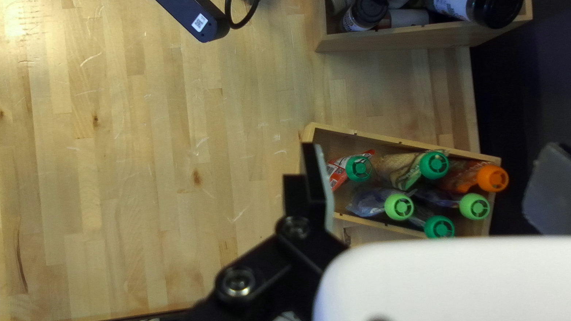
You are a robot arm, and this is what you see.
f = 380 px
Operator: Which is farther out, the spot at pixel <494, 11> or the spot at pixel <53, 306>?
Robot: the spot at pixel <53, 306>
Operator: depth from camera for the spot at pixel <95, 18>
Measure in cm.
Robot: approx. 56.6 cm
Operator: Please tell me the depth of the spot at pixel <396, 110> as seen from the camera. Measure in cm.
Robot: approx. 62.3 cm
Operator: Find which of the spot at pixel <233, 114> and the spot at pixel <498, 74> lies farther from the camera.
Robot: the spot at pixel <498, 74>
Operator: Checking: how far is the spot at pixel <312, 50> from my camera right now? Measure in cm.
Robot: approx. 60.6 cm
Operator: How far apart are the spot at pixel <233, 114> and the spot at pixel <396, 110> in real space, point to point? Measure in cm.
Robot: approx. 26.3 cm
